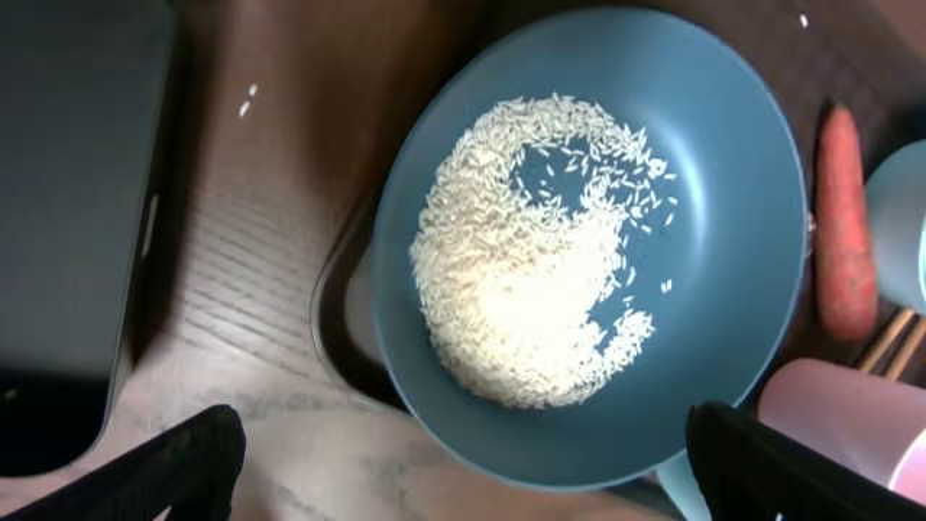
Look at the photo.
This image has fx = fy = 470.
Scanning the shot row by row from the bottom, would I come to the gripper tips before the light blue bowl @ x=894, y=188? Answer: yes
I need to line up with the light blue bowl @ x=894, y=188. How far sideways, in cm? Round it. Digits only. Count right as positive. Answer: 24
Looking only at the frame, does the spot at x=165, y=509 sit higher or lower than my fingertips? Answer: lower
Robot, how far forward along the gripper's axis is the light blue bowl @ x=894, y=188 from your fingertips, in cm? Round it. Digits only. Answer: 18
